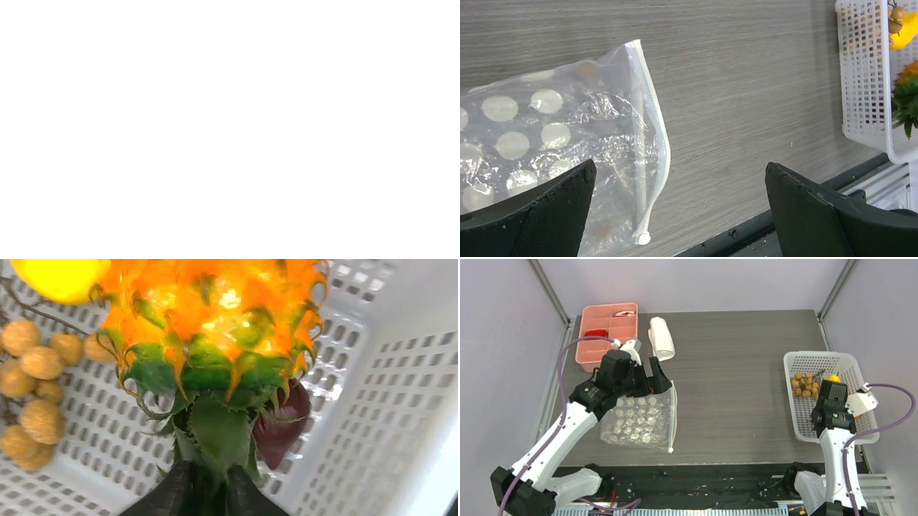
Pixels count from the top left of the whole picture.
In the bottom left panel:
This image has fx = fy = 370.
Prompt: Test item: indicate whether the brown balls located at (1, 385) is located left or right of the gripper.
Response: Left for the brown balls located at (1, 385).

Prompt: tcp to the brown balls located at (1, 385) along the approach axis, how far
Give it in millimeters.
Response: The brown balls located at (1, 385): 78 mm.

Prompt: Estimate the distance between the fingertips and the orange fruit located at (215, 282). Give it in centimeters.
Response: It's 7.4 cm.

